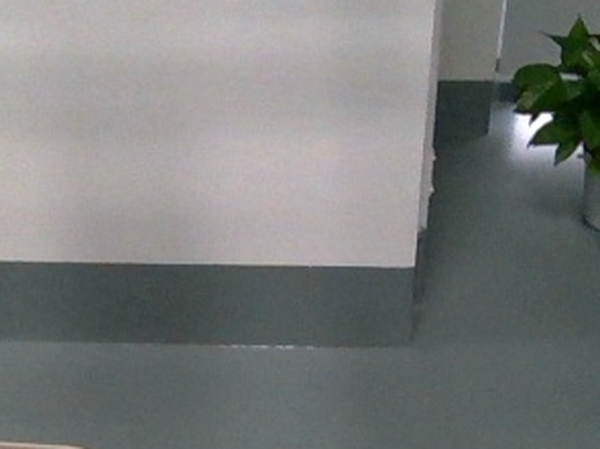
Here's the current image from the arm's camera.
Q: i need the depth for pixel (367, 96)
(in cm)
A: around 91.8 cm
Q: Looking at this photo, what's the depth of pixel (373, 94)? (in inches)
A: around 36.1 in
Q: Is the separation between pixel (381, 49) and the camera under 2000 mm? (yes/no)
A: yes
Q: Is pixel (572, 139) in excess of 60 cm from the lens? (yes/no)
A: yes
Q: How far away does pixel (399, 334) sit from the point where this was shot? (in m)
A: around 1.054 m
